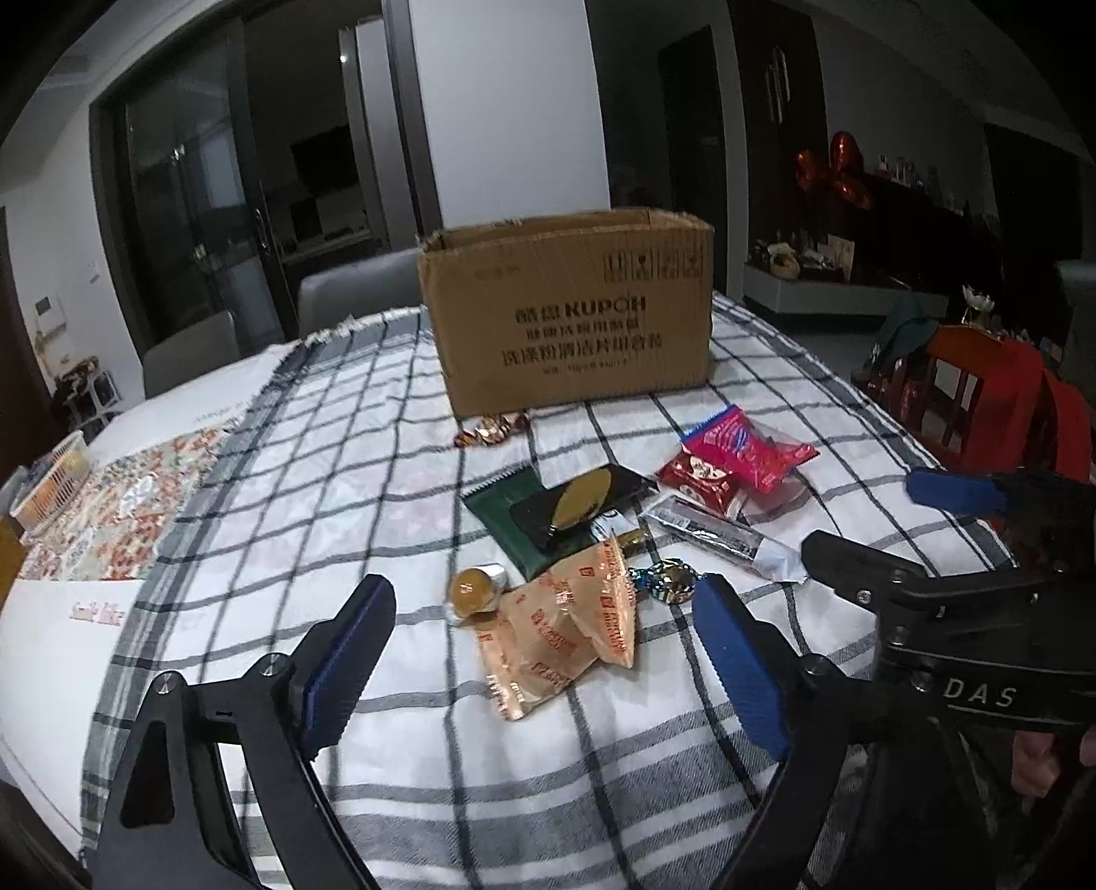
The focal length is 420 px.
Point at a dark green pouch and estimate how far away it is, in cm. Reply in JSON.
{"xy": [521, 521], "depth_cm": 24.2}
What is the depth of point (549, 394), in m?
0.358
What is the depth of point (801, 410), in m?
0.323
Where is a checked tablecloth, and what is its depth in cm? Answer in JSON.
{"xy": [343, 446], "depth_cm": 36.3}
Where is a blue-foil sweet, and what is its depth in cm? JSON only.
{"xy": [668, 580], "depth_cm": 19.8}
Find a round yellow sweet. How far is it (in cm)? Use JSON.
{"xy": [471, 591], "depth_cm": 21.1}
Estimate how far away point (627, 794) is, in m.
0.132
